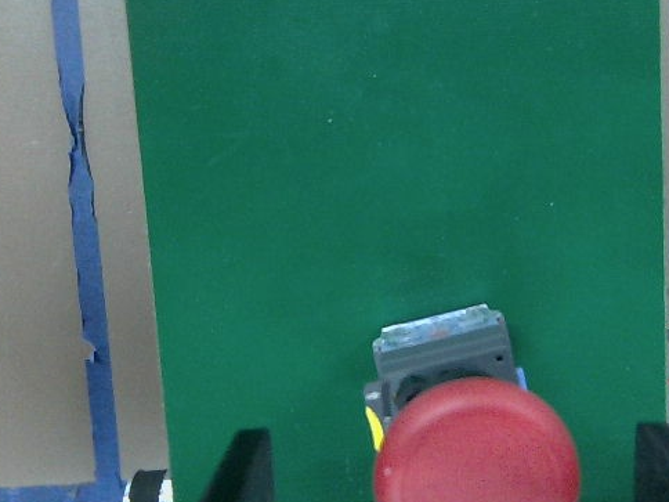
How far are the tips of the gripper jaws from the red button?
13 millimeters.
